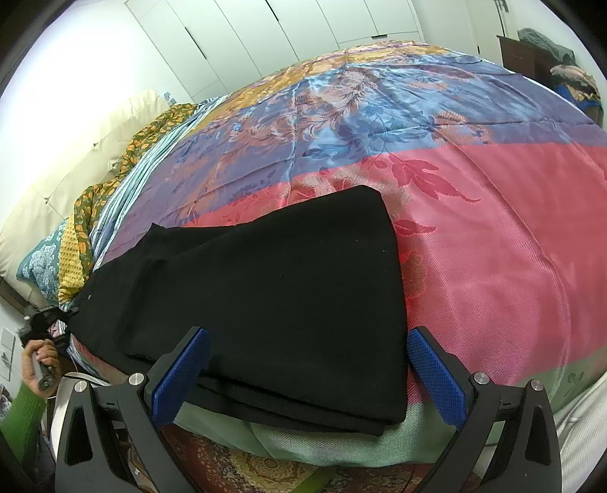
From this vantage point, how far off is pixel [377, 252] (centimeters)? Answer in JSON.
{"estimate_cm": 14.8}
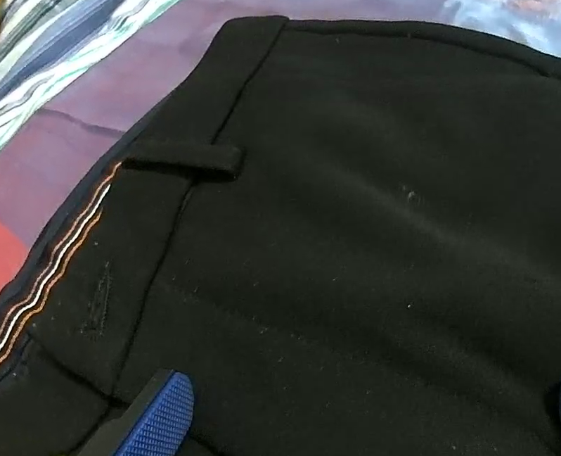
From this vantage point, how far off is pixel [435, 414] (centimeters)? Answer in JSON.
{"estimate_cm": 8.3}
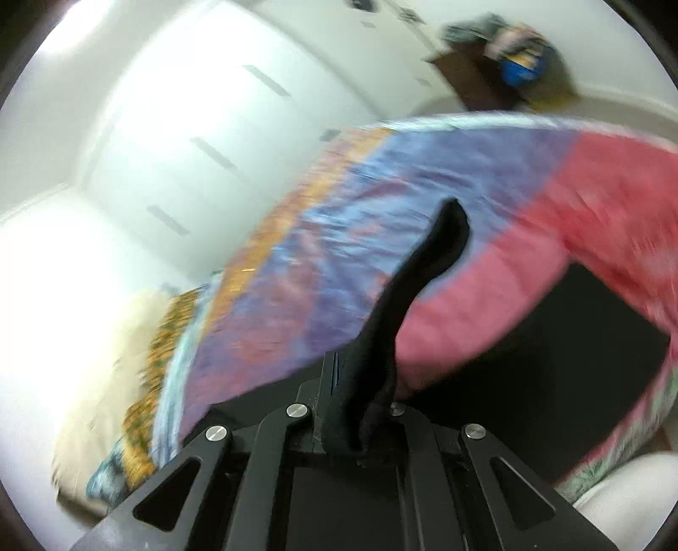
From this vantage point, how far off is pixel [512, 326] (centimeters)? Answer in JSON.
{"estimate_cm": 19.5}
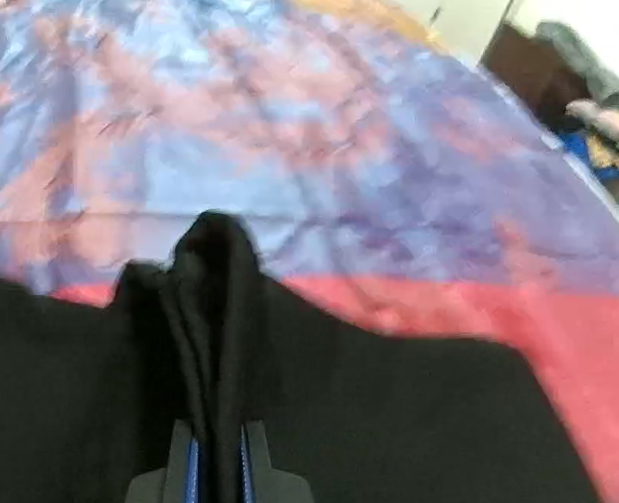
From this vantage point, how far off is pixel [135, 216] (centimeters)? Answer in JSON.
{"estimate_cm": 32.9}
